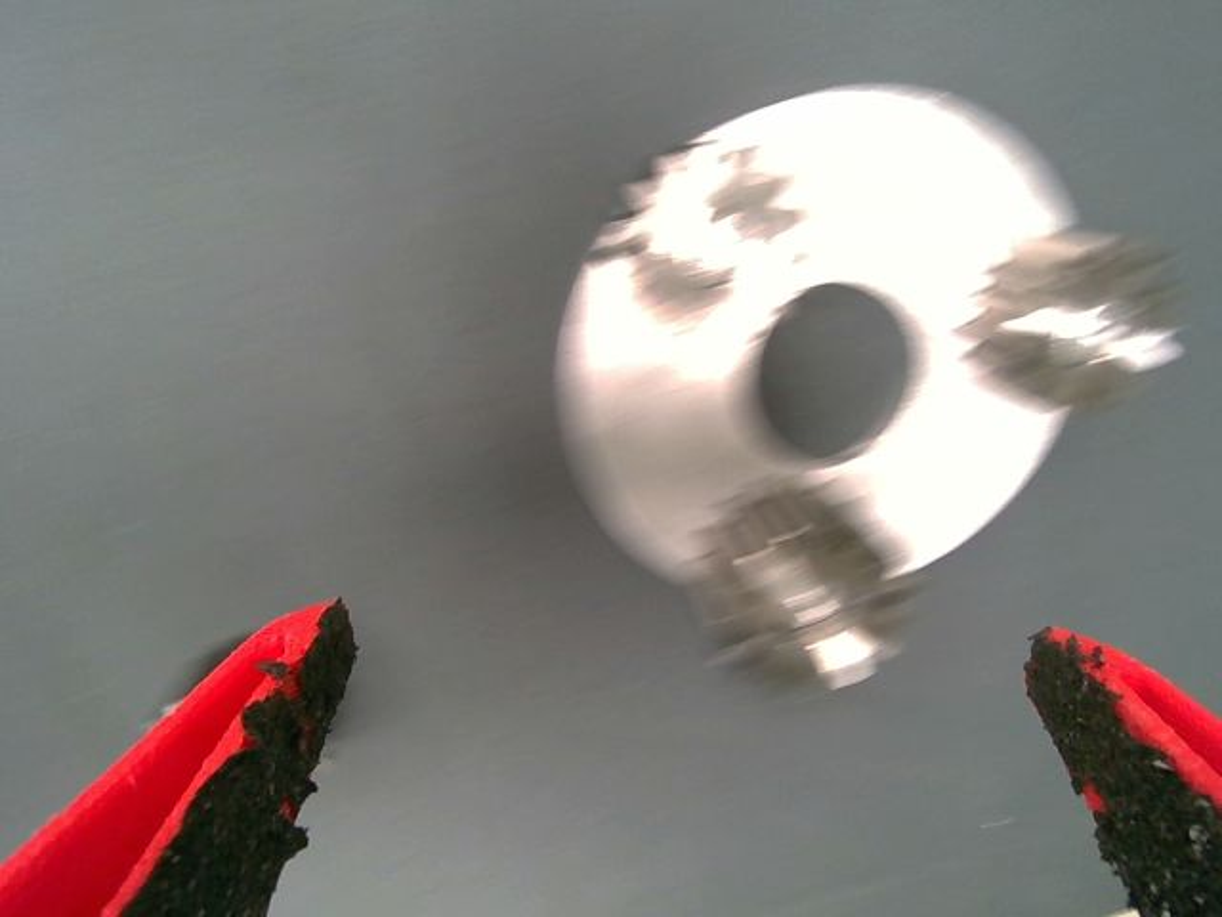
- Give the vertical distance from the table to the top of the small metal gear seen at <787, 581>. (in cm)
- 4.8 cm.
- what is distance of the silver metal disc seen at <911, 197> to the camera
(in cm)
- 17.9 cm.
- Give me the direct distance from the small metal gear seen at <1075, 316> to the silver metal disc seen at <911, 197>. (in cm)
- 5.2 cm.
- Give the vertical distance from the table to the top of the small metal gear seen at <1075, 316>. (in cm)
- 2.1 cm.
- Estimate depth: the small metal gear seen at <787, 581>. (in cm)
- 18.5 cm.
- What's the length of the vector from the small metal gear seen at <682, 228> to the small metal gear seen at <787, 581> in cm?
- 8.8 cm.
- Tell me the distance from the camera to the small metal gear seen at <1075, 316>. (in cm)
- 18.5 cm.
